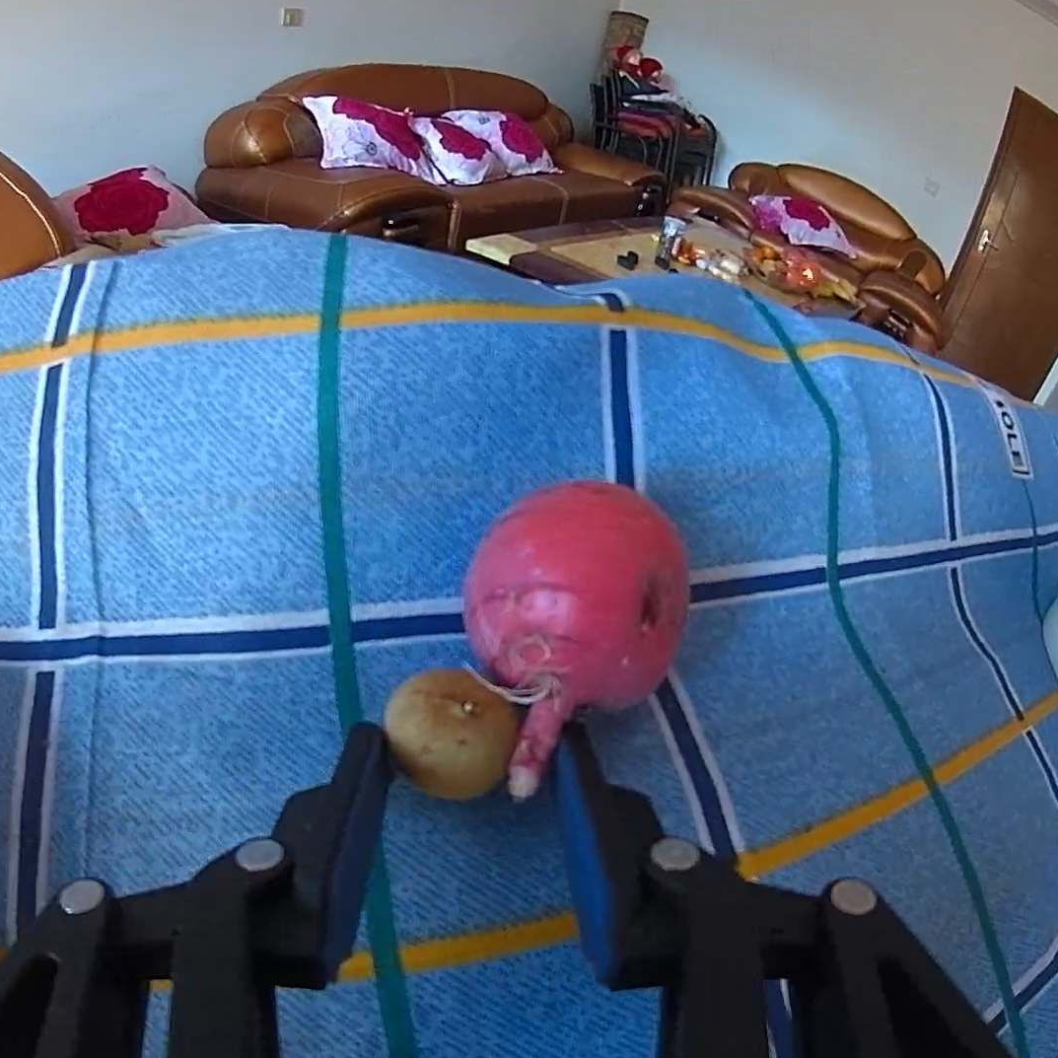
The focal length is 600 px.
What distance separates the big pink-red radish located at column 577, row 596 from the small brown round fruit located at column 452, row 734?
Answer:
about 0.035m
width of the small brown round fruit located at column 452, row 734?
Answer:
about 0.027m
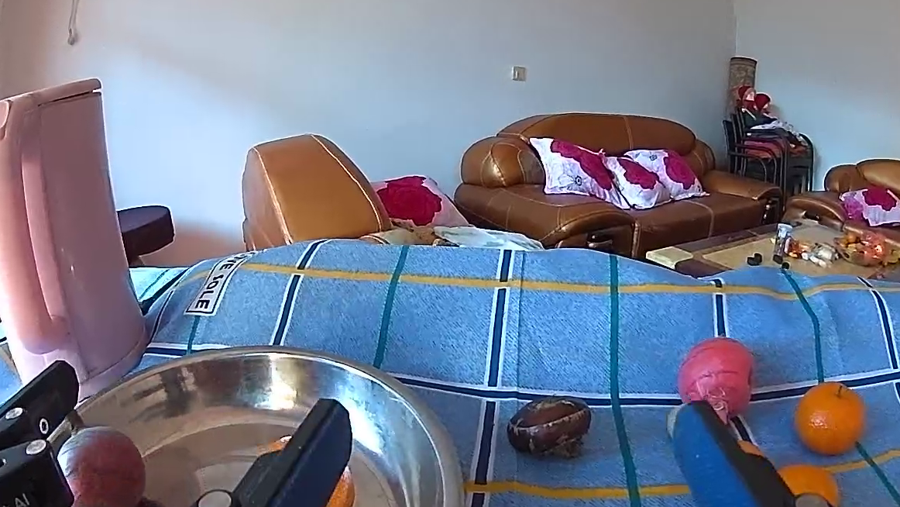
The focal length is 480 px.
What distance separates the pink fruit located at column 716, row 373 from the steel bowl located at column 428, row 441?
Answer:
about 0.164m
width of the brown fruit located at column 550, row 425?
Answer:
about 0.042m
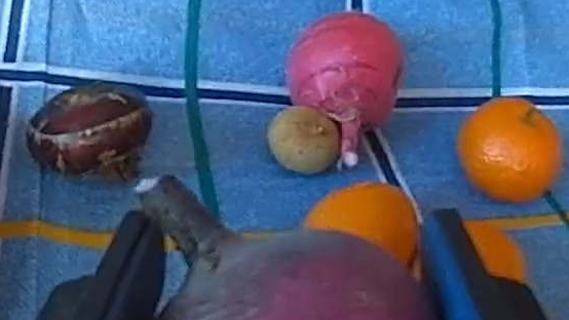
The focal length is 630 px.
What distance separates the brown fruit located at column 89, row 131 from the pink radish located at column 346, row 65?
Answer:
about 0.102m
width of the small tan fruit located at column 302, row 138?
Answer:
about 0.029m
